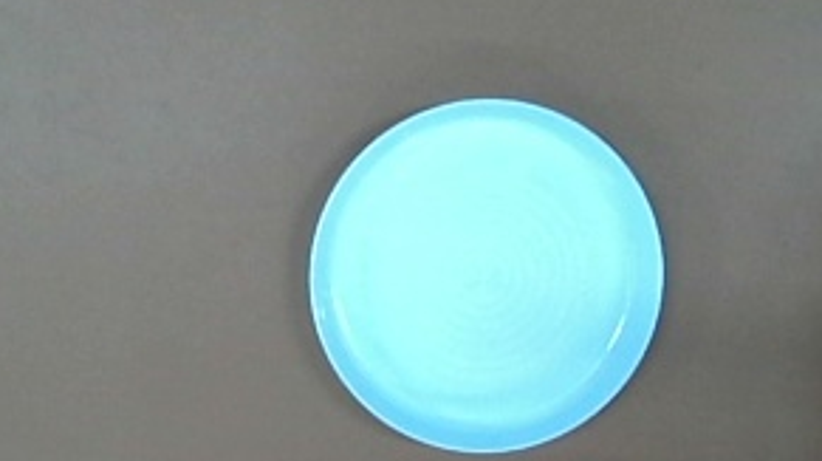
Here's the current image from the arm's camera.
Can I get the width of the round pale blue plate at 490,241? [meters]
Something like 0.185 metres.
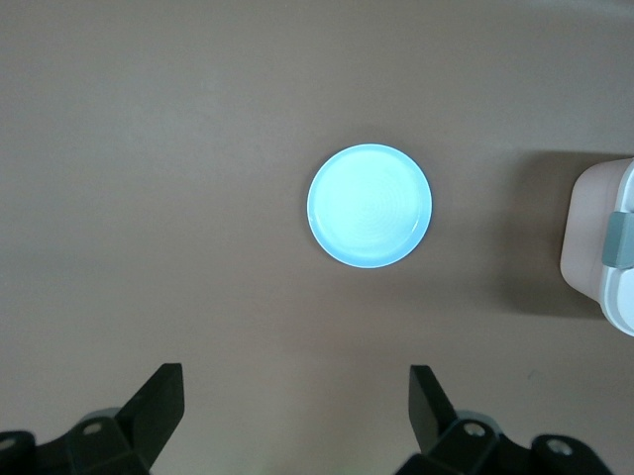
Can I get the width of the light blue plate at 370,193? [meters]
Something like 0.186 metres.
